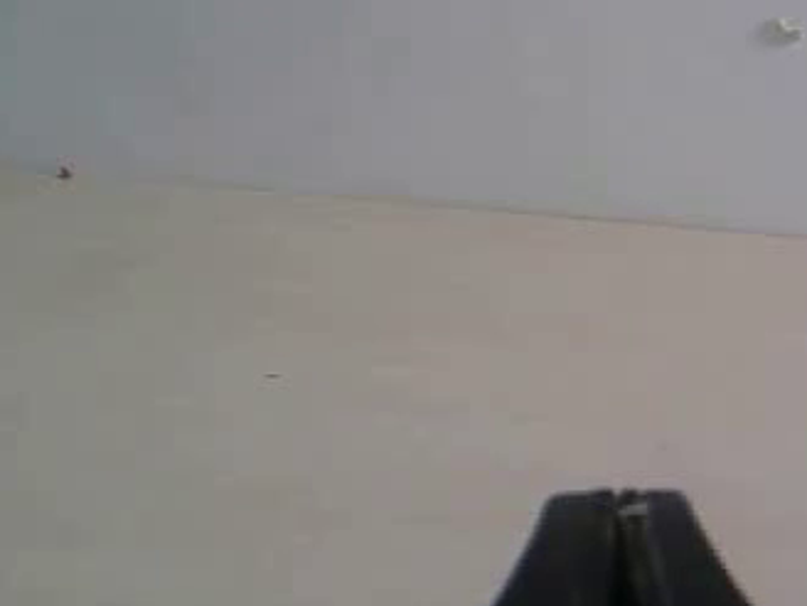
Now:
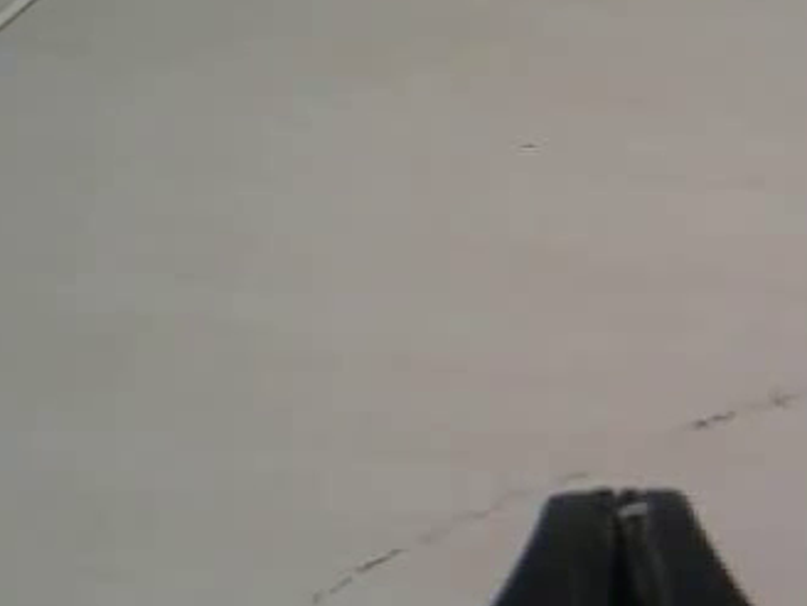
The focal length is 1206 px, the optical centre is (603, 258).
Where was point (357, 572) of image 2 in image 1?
out of view
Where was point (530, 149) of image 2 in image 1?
[275, 379]
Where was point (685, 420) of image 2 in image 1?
out of view
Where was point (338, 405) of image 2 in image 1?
out of view
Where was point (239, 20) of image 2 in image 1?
out of view
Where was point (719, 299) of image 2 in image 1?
[459, 533]
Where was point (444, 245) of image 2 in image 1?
[177, 485]
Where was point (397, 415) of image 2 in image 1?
out of view
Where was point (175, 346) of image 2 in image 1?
out of view
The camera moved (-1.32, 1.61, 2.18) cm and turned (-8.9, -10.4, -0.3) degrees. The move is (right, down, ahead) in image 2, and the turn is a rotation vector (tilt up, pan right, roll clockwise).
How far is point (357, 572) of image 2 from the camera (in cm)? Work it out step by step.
Match in image 1: out of view, so can't triangulate
Depth by eye ≈ 32.9 cm
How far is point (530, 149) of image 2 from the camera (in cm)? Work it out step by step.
Match in image 1: (275, 379)
Lens distortion: small
Without the rotation = (275, 379) rotated by (8.9, 10.4, 0.3) degrees = (502, 189)
Parallax in y = 189 - 149 = 40 px
Pixels from centre = 189 - 258 = -69 px
Depth = (focal length × move down - pixels from centre × move ahead) / parallax = (1206 × 1.61 - (-69) × 2.18) / 40 = (1941.66 - (-150.42)) / 40 = 2092.08 / 40 = 52.3 cm
